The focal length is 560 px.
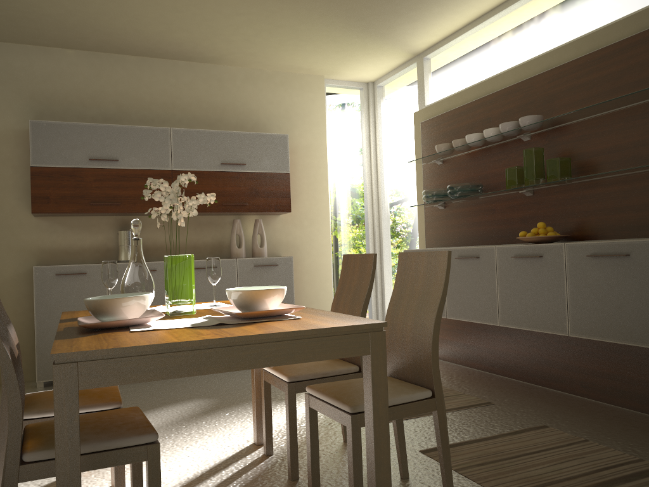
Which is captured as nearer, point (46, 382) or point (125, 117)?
point (46, 382)

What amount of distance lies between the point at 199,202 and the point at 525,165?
2.46 metres

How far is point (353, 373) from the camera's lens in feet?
8.97

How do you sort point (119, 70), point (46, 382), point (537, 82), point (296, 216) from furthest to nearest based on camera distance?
point (296, 216)
point (119, 70)
point (46, 382)
point (537, 82)

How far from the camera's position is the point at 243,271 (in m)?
5.41

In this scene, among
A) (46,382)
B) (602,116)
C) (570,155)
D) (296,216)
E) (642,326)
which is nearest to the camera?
(642,326)

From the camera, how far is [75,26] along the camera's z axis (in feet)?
15.3

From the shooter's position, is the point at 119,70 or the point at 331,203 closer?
the point at 119,70

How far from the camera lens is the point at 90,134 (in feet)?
16.1

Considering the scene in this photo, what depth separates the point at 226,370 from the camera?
164cm

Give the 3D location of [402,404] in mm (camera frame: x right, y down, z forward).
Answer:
(296, 612, 2143)

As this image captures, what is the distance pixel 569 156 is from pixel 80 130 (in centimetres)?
394

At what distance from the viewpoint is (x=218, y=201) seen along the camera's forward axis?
5.33 m

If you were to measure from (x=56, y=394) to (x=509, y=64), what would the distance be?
13.7 ft

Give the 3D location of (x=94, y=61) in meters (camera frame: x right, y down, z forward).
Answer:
(-2.15, -1.70, 5.25)

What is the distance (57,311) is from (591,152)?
4.29 meters

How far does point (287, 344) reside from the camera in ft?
5.63

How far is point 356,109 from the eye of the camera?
649 centimetres

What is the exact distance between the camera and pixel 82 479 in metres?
2.67

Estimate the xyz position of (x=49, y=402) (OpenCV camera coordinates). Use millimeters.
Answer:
(-1078, 623, 2206)

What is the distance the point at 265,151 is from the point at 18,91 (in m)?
2.25

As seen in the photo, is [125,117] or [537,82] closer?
[537,82]

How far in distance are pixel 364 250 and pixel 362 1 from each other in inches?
112
